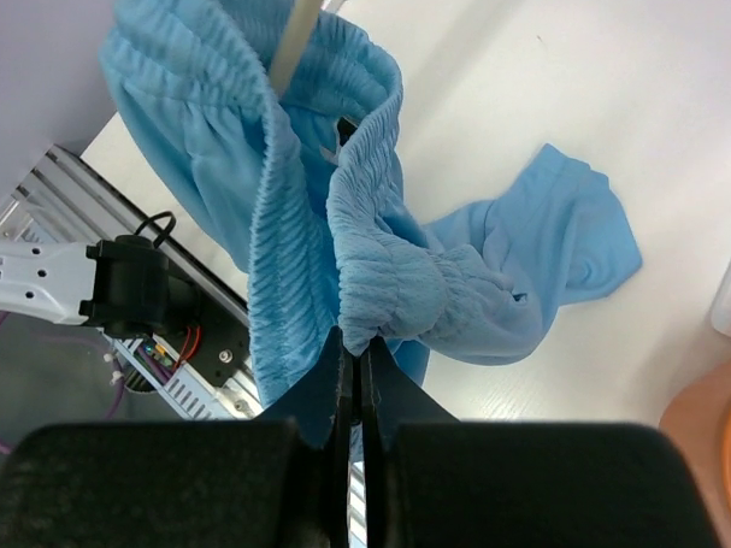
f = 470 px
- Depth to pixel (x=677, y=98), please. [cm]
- Approx. 47.5 cm.
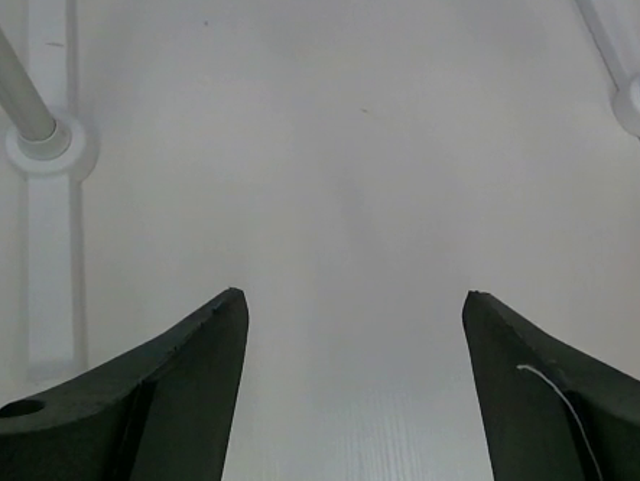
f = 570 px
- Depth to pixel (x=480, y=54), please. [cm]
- Approx. 52.3 cm.
